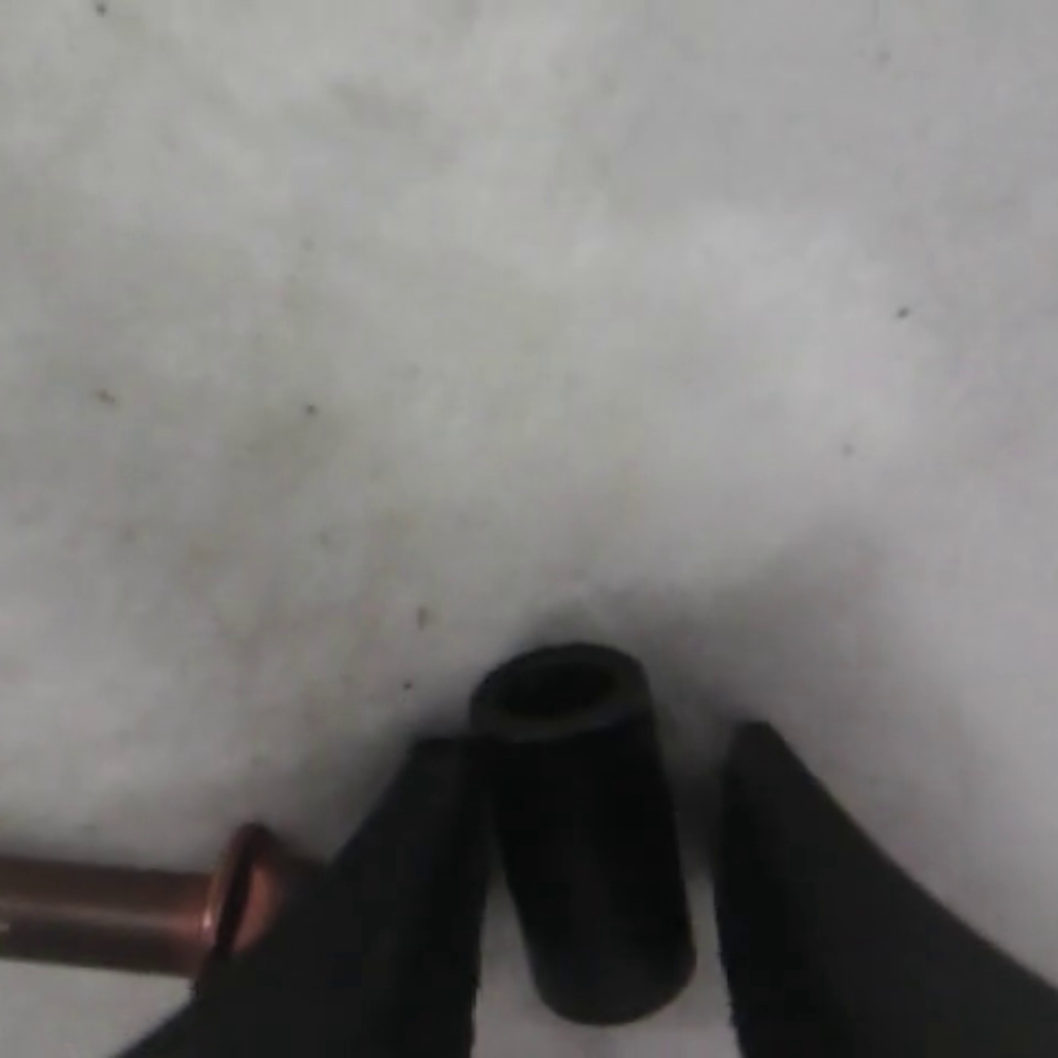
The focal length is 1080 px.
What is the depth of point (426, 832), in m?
0.093
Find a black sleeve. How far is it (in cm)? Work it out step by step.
Location: (578, 825)
Edge pixels: (499, 853), (676, 815)
Span in the image = sqrt((676 - 499)^2 + (853 - 815)^2) = 181 px
Actual span: about 1.7 cm
Distance from the camera = focal length * actual span / span in the image = 1080 * 1.7 / 181 = 10.1 cm
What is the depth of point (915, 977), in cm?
7.2
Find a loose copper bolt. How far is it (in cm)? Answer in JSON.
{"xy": [47, 909], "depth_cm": 10.4}
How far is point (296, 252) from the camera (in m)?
0.091
